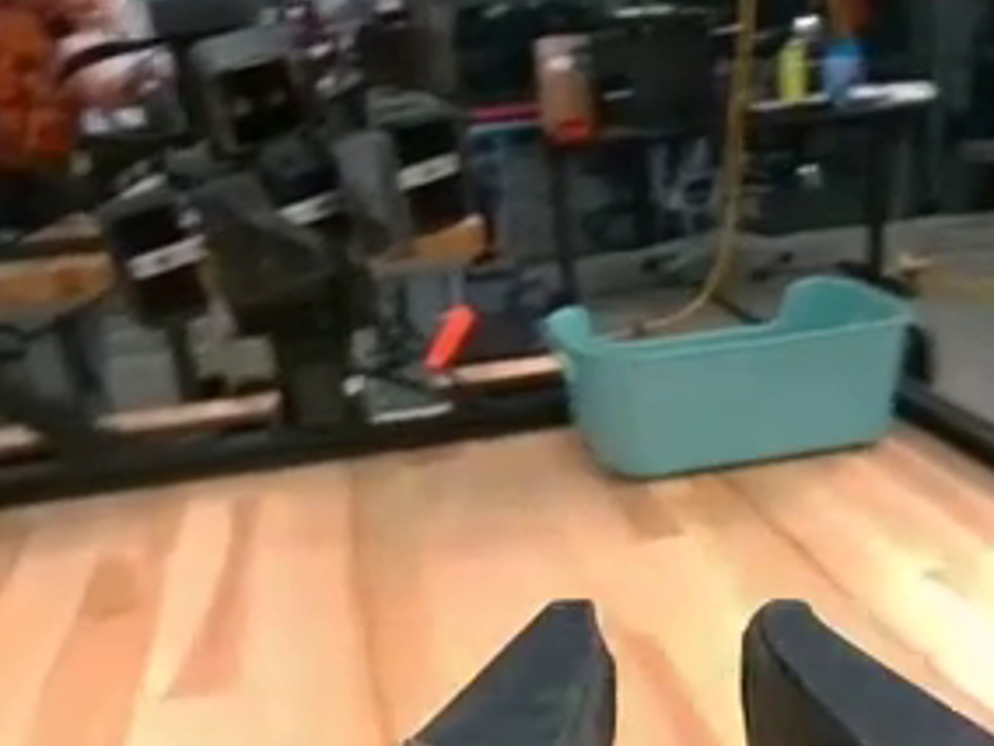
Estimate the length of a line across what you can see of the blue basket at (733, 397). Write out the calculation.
Real size ≈ 19.0 cm
Edges: (573, 396), (899, 357)
Size in the image = sqrt((899 - 573)^2 + (396 - 357)^2) = 328 px
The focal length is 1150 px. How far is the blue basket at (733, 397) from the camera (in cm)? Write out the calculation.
Depth = focal length * real size / size in the image = 1150 * 19.0 / 328 = 66.6 cm
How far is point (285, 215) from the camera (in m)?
0.558
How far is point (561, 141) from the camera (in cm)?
351.8
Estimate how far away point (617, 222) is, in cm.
422.9
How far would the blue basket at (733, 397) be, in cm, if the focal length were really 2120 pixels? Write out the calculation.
Depth = focal length * real size / size in the image = 2120 * 19.0 / 328 = 122.8 cm
